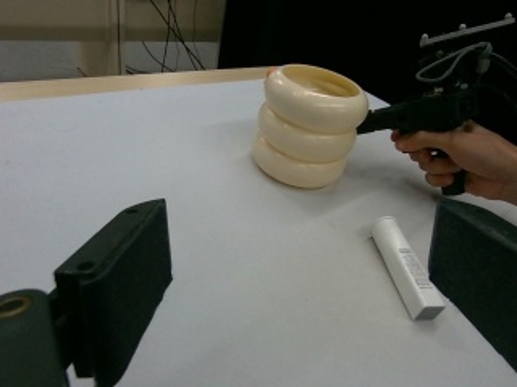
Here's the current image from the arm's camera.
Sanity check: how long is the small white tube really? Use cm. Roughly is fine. approx. 9 centimeters
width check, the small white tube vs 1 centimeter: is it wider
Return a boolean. true
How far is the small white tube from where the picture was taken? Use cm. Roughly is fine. approx. 25 centimeters
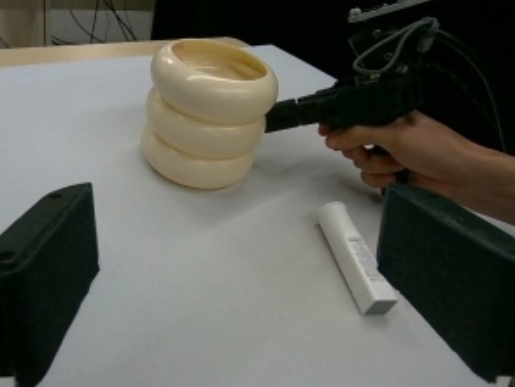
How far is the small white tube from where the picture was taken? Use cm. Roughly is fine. approx. 25 centimeters
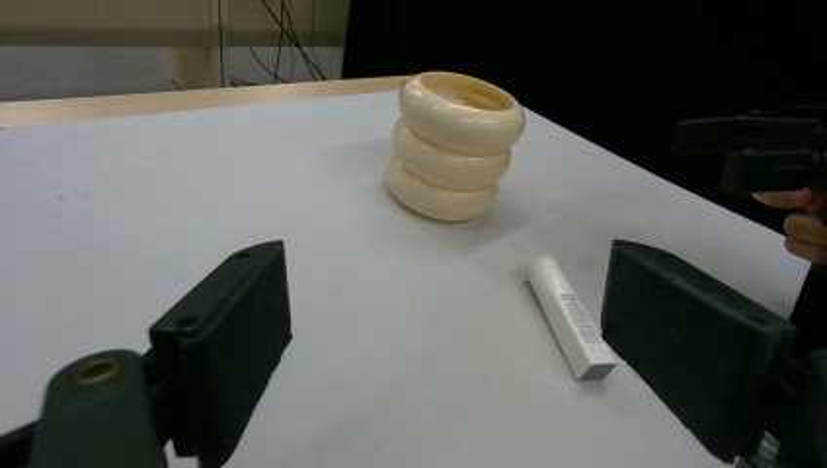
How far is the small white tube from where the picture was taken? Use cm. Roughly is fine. approx. 25 centimeters
